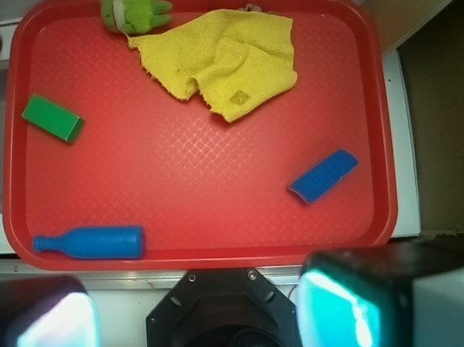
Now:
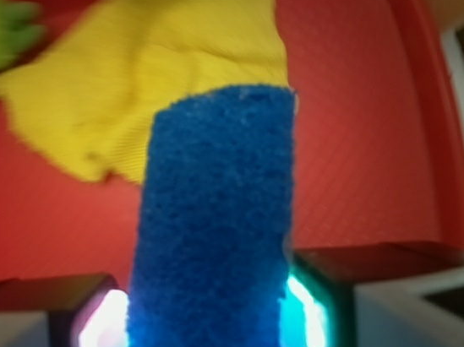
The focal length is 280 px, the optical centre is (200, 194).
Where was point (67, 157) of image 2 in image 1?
[169, 86]
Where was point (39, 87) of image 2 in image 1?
[161, 46]
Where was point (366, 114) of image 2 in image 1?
[334, 94]
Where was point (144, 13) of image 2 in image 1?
[223, 20]
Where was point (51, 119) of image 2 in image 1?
[164, 64]
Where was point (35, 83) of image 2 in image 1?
[159, 44]
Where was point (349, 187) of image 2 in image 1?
[320, 131]
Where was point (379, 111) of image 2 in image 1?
[343, 93]
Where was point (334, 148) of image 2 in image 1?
[314, 108]
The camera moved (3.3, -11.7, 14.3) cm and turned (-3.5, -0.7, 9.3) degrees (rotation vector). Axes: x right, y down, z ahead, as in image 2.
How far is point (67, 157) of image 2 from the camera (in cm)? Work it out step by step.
Same point in image 1: (169, 86)
Lens distortion: small
Corrected for the turn = (169, 86) rotated by (3.5, 0.7, -9.3) degrees = (153, 73)
Disparity in x = 153 - 67 = 86 px
Pixels from centre = 153 - 200 = -47 px
Depth = (focal length * move right - pixels from centre * move ahead) / disparity = (280 * 3.3 - (-47) * 14.3) / 86 = (924 - (-672.1)) / 86 = 1596.1 / 86 = 18.6 cm
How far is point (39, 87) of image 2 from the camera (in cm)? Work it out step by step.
Same point in image 1: (161, 46)
Lens distortion: too large to triangulate
Depth ≈ 17.6 cm
